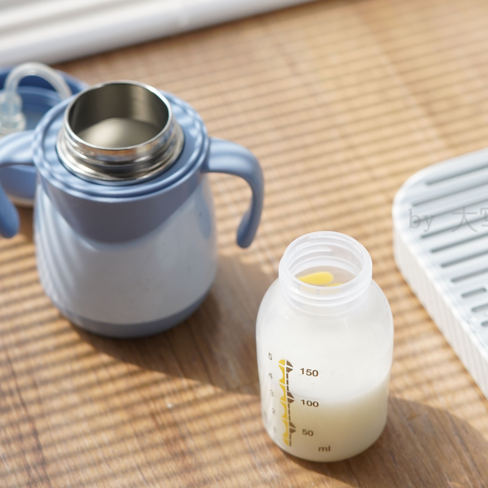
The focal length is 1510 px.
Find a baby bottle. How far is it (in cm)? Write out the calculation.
Position in the image: (325, 349)
Opposite edges: (323, 459), (325, 232)
Apparent size = sqrt((325 - 323)^2 + (459 - 232)^2) = 227 px
Real size ≈ 10.0 cm
Distance from the camera = focal length * real size / apparent size = 1510 * 10.0 / 227 = 66.5 cm
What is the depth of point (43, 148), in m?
0.71
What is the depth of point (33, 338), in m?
0.75
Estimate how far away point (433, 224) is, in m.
0.77
